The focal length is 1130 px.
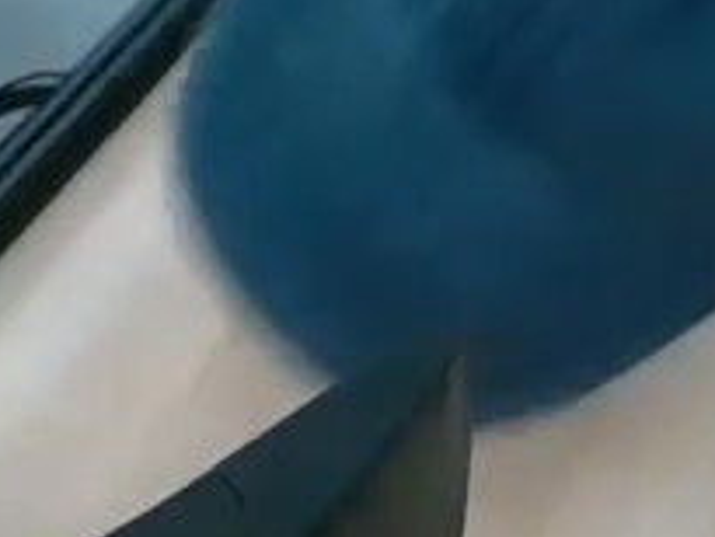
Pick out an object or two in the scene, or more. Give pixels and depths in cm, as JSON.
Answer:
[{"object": "held hat", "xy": [615, 40], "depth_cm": 22.1}]

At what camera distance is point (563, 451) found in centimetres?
34.5

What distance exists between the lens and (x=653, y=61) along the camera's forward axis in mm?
220

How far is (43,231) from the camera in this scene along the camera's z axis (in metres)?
0.479

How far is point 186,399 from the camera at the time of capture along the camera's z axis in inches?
16.03

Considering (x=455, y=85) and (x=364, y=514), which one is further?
(x=455, y=85)

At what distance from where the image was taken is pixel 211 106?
287mm

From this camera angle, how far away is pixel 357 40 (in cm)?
25.5

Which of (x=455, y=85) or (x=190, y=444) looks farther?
(x=190, y=444)

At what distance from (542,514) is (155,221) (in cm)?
20.3

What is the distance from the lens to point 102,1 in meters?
2.101

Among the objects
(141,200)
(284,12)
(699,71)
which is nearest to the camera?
(699,71)

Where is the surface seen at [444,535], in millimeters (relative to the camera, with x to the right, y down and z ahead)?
(8, 22, 96)

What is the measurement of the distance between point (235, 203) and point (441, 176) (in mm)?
58

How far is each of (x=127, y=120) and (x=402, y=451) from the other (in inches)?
17.21

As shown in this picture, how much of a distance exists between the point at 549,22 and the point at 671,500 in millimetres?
161

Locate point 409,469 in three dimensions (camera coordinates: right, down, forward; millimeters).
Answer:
(4, 15, 87)

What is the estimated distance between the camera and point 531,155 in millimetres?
242
